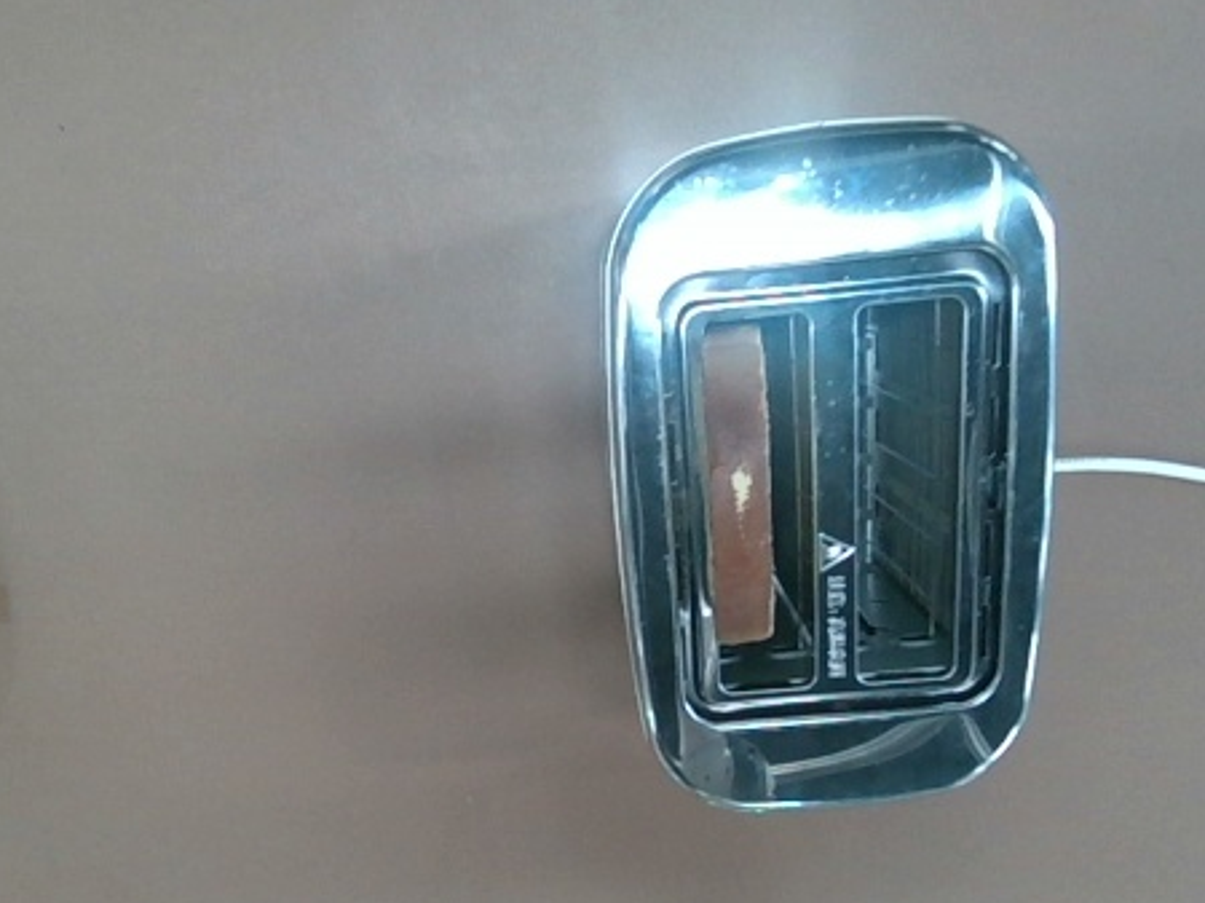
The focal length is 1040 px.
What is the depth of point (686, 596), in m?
0.388
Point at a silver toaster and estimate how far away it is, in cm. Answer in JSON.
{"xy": [831, 462], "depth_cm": 37.0}
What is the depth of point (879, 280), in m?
0.347
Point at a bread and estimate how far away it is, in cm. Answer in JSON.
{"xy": [740, 499], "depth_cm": 32.6}
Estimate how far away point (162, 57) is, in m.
0.503
